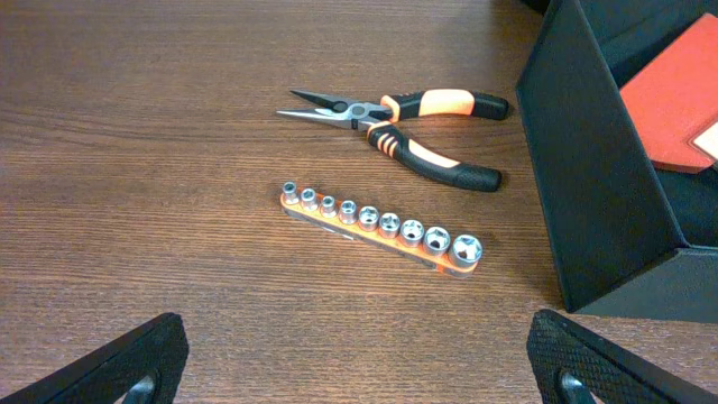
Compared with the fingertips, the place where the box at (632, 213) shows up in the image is higher.
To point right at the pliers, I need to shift 0.4in left and 0.6in up.
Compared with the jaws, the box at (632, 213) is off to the right.
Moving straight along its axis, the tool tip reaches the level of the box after 2.1in.
